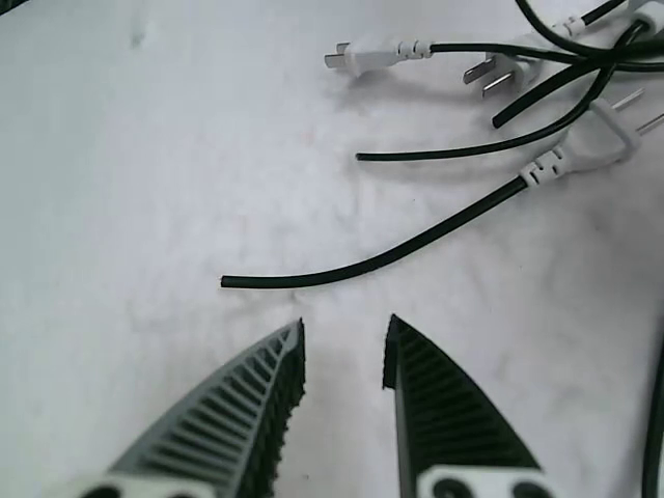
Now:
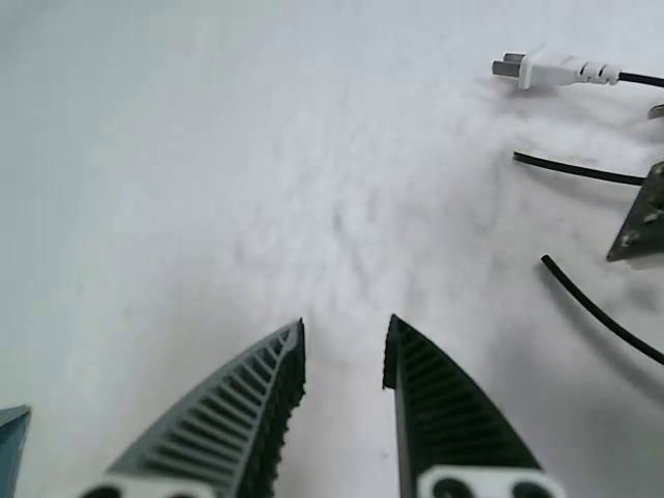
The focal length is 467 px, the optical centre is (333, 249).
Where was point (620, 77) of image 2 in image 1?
[432, 49]
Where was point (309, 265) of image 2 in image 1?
[200, 310]
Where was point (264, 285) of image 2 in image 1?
[161, 344]
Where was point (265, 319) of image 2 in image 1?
[169, 377]
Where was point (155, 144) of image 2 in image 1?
[29, 233]
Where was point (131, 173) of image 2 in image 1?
[12, 269]
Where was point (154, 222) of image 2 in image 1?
[43, 312]
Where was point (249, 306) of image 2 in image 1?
[151, 369]
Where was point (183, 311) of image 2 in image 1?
[89, 394]
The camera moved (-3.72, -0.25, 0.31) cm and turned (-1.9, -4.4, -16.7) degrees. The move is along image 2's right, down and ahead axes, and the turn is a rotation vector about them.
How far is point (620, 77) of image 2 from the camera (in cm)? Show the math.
Same point in image 1: (432, 49)
Lens distortion: small
Without the rotation = (432, 49) rotated by (1.9, 4.4, 16.7) degrees = (530, 69)
Disparity in x = 530 - 620 = -90 px
Pixels from centre = 530 - 333 = 197 px
Depth = (focal length * move right - pixels from centre * move ahead) / disparity = (467 * (-3.72) - 197 * 0.31) / (-90) = (-1737.24 - 61.07) / (-90) = -1798.31 / (-90) = 20.0 cm
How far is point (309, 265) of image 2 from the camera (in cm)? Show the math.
Same point in image 1: (200, 310)
Lens distortion: small
Without the rotation = (200, 310) rotated by (1.9, 4.4, 16.7) degrees = (228, 259)
Disparity in x = 228 - 309 = -81 px
Pixels from centre = 228 - 333 = -105 px
Depth = (focal length * move right - pixels from centre * move ahead) / disparity = (467 * (-3.72) - (-105) * 0.31) / (-81) = (-1737.24 - (-32.55)) / (-81) = -1704.69 / (-81) = 21.0 cm
